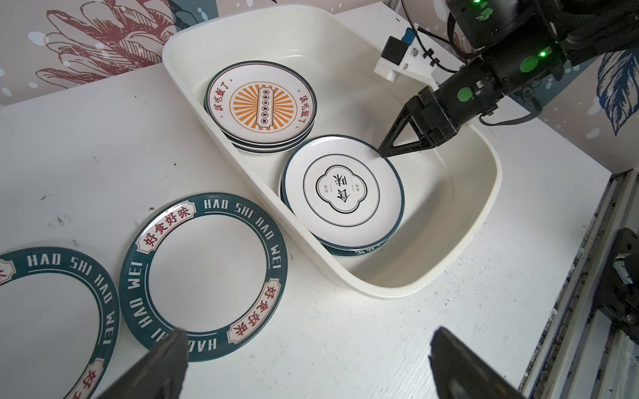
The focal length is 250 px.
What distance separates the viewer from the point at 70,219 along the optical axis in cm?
29.0

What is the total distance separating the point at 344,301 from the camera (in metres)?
0.318

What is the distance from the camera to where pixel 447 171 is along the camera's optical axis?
0.442 metres

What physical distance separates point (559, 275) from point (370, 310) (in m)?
0.323

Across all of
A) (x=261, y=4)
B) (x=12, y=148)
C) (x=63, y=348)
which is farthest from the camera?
(x=261, y=4)

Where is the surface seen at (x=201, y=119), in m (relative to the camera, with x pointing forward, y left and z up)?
(0.297, 0.145, 0.091)

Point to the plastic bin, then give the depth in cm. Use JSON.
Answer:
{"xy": [454, 210], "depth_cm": 39.1}

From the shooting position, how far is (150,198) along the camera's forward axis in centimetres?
32.4

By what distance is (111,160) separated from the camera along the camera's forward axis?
336 millimetres

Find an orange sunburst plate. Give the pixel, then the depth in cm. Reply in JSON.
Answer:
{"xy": [261, 105], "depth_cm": 41.8}

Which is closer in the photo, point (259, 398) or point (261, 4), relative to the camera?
point (259, 398)

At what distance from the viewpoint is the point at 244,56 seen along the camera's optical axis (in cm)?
44.9

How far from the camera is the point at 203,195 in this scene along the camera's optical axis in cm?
32.5

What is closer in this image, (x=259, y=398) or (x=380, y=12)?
(x=259, y=398)

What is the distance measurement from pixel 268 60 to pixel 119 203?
1.149ft

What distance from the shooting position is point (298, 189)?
36.3 centimetres

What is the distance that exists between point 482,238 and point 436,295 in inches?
5.33

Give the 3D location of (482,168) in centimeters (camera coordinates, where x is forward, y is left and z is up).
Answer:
(38.4, -24.2, 4.3)

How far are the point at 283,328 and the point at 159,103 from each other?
38.2cm
